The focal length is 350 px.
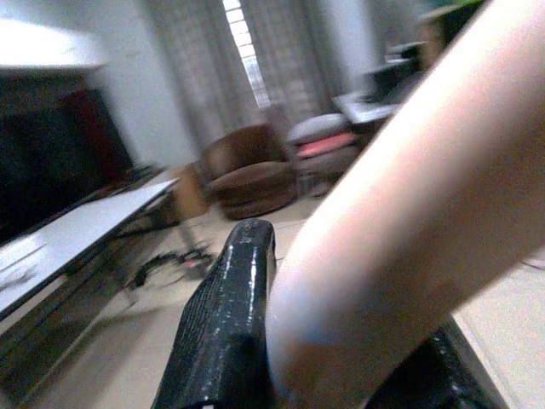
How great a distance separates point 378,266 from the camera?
61mm

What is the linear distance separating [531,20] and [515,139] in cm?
1.8

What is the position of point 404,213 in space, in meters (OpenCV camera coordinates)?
(0.022, 0.002, 0.058)

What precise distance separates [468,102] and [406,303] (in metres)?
0.035

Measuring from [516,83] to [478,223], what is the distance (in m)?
0.021

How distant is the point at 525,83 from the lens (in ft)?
0.162

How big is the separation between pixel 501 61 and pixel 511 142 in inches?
0.50

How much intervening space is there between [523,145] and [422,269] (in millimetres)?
24

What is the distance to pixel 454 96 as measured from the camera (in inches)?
2.18

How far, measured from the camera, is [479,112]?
52mm

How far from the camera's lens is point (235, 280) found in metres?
0.071

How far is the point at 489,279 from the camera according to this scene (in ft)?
0.202

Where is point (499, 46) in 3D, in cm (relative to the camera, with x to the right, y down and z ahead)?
(3.5, -2.4, 5.3)

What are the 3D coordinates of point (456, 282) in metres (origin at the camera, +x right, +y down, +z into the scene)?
(0.032, 0.014, 0.060)

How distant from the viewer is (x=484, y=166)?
0.052 metres

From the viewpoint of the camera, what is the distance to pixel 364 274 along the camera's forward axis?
62 millimetres

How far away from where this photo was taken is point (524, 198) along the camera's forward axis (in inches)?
2.03
